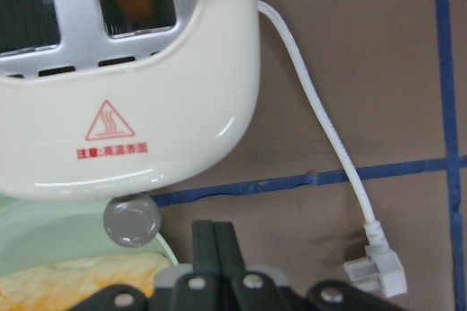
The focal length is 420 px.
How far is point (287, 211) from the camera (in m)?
0.317
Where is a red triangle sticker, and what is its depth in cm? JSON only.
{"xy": [109, 125], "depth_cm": 15.0}
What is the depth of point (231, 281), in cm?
11.5
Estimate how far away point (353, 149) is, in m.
0.312
